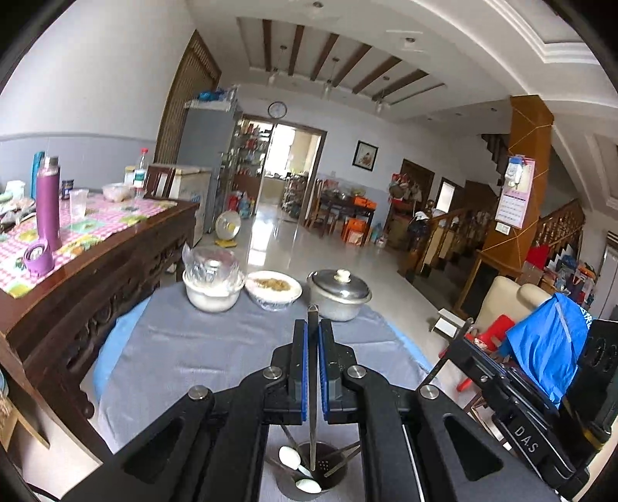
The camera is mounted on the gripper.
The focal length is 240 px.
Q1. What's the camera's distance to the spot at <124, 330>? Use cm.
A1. 41.2 cm.

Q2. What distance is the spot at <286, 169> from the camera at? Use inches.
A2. 184.9 in.

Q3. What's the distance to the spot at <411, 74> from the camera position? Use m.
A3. 2.097 m.

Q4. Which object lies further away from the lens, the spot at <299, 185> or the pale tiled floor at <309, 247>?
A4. The spot at <299, 185>.

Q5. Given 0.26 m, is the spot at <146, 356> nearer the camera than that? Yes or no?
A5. No.

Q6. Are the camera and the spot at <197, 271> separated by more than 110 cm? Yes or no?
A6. No.

